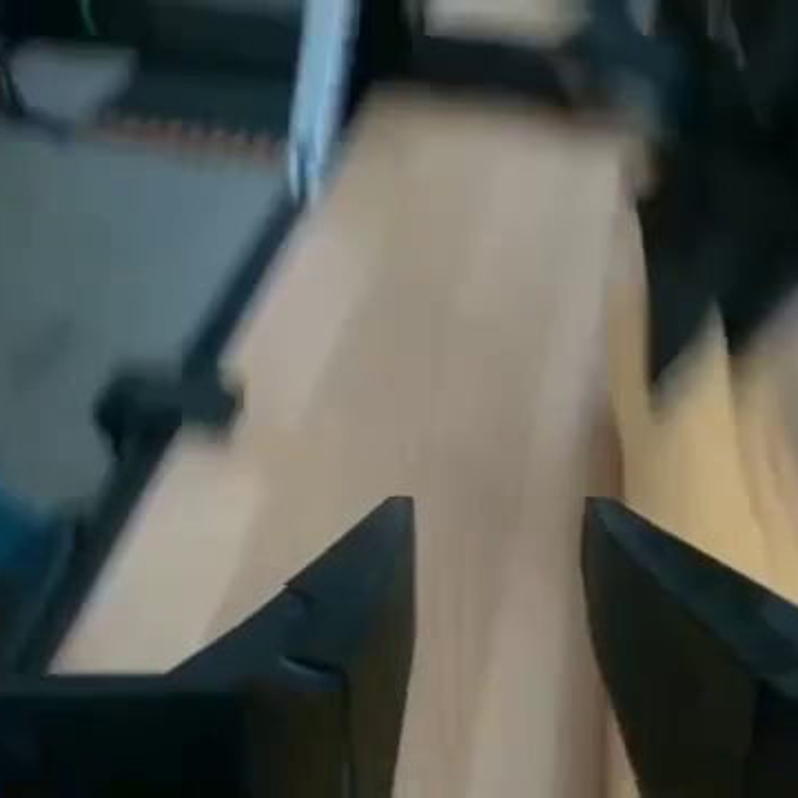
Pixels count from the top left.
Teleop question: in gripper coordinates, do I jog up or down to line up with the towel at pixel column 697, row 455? down
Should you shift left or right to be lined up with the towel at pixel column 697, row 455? right
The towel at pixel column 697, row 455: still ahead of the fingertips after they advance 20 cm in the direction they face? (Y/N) N
